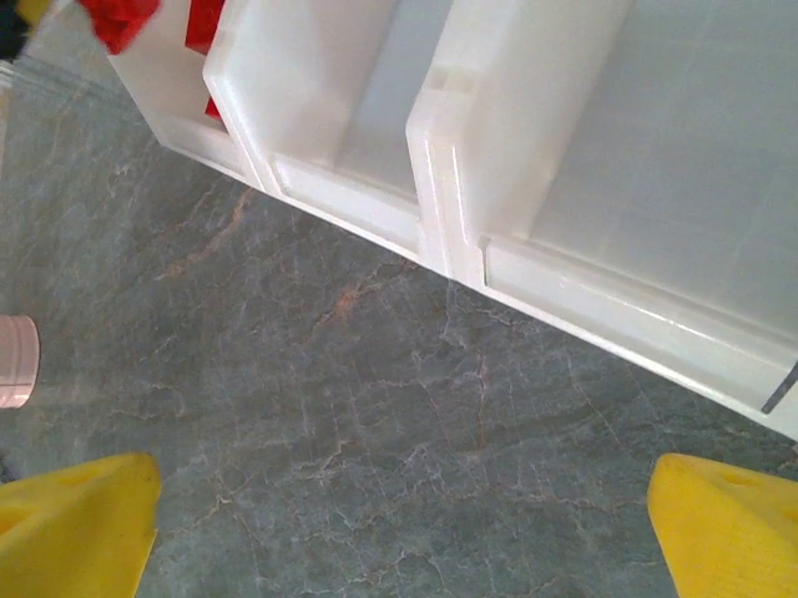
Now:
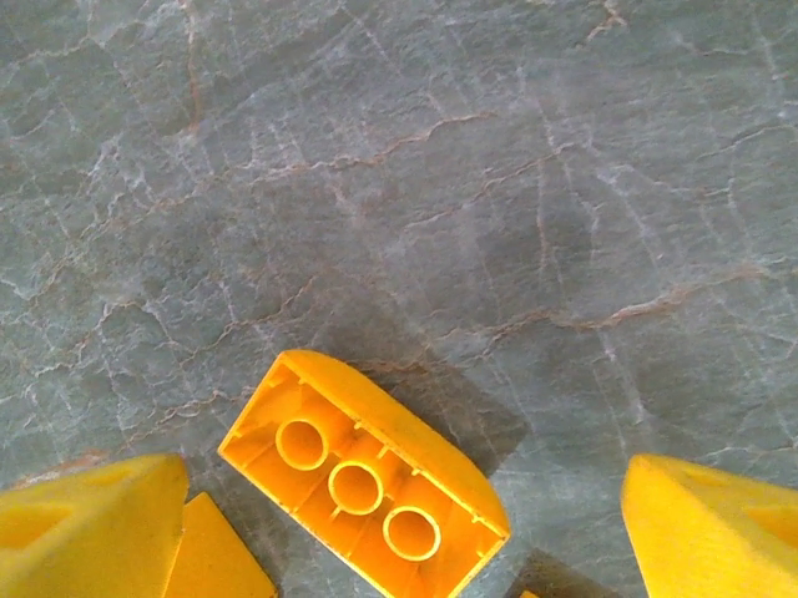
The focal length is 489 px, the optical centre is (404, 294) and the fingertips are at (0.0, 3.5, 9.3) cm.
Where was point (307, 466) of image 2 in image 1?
out of view
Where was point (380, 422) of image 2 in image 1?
out of view
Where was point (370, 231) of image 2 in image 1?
[602, 558]
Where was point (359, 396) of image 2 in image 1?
out of view
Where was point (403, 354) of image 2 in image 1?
out of view
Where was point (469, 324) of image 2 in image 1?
out of view
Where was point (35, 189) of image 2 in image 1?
[368, 461]
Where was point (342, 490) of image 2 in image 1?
out of view
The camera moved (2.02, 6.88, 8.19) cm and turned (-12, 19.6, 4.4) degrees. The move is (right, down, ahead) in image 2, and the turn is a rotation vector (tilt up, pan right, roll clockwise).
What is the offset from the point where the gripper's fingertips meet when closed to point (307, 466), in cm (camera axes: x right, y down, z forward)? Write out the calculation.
Match in image 1: out of view, so can't triangulate
Depth by eye ~ 11.3 cm
Right of the camera = (x - centre x) * depth / focal length = (307 - 404) * 11.3 / 489 = -2.2 cm
Down from the camera = (y - centre y) * depth / focal length = (466 - 294) * 11.3 / 489 = 4.0 cm
Offset = (right, down, depth) - fingertips = (-2.2, 4.0, 11.3) - (0.0, 3.5, 9.3) = (-2.2, 0.5, 2.0) cm
Between the fingers? no
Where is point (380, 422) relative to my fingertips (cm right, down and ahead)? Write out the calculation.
Match in image 1: out of view, so can't triangulate
Depth by eye ~ 10.9 cm
Right of the camera = (x - centre x) * depth / focal length = (380 - 404) * 10.9 / 489 = -0.5 cm
Down from the camera = (y - centre y) * depth / focal length = (422 - 294) * 10.9 / 489 = 2.9 cm
Offset = (right, down, depth) - fingertips = (-0.5, 2.9, 10.9) - (0.0, 3.5, 9.3) = (-0.5, -0.6, 1.6) cm
Between the fingers? no
